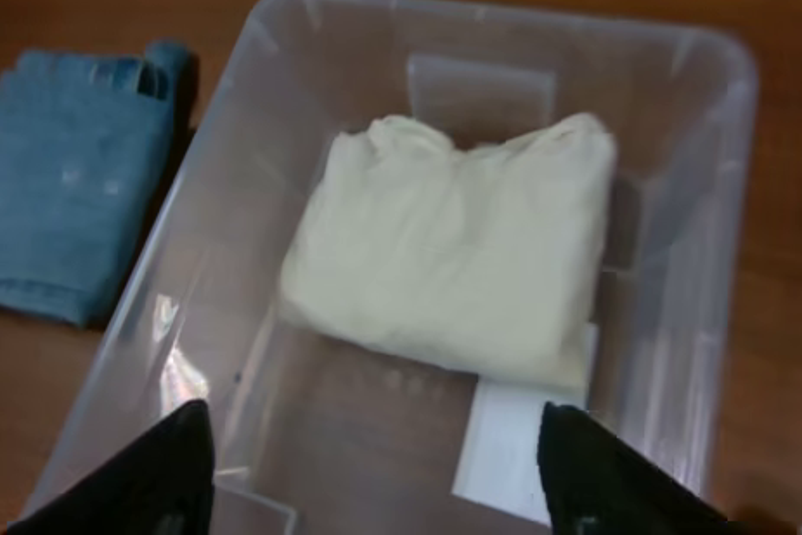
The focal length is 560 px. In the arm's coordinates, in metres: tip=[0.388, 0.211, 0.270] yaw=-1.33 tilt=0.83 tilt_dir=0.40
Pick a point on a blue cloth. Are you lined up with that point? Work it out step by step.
Blue cloth: pixel (32, 251)
Going straight down, the gripper lands at: (465, 443)
Error right in the image: about -0.315 m
Error up in the image: about 0.129 m
Image right, in the arm's axes = (cos(yaw), sin(yaw)) = (cos(-1.33), sin(-1.33)) = (0.238, -0.971)
Image up, in the arm's axes = (-sin(yaw), cos(yaw)) = (0.971, 0.238)
Move = error right * image right + error up * image up = -0.315 * (0.238, -0.971) + 0.129 * (0.971, 0.238) = (0.050, 0.337) m
Goal = tip + move = (0.388, 0.211) + (0.050, 0.337) = (0.438, 0.548) m
Distance to move = sqrt(0.050^2 + 0.337^2) = 0.341 m
Lined up (within 0.02 m)? 0.341 >= 0.02, so no
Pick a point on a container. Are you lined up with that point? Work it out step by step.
Container: pixel (338, 416)
Going straight down, the gripper lands at: (465, 443)
Error right in the image: about -0.084 m
Error up in the image: about 0.015 m
Image right, in the arm's axes = (cos(yaw), sin(yaw)) = (cos(-1.33), sin(-1.33)) = (0.238, -0.971)
Image up, in the arm's axes = (-sin(yaw), cos(yaw)) = (0.971, 0.238)
Move = error right * image right + error up * image up = -0.084 * (0.238, -0.971) + 0.015 * (0.971, 0.238) = (-0.005, 0.085) m
Goal = tip + move = (0.388, 0.211) + (-0.005, 0.085) = (0.383, 0.296) m
Distance to move = sqrt((-0.005)^2 + 0.085^2) = 0.085 m
Lined up (within 0.02 m)? 0.085 >= 0.02, so no
